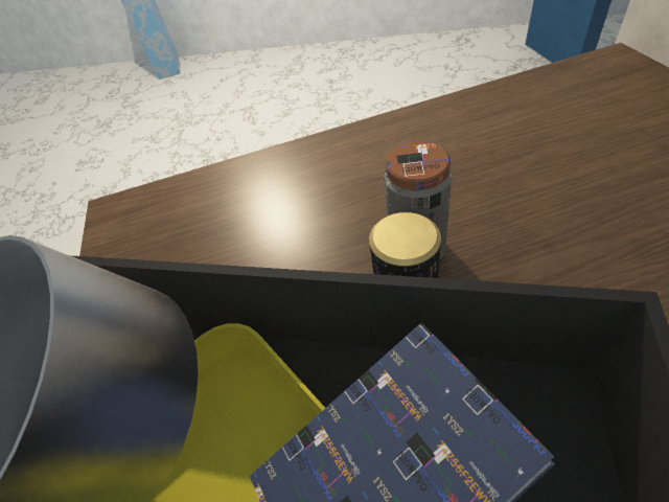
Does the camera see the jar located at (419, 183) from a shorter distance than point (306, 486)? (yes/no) No
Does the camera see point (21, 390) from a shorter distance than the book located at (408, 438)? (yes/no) No
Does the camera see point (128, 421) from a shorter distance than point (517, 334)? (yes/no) Yes
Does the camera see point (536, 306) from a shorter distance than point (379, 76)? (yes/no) Yes
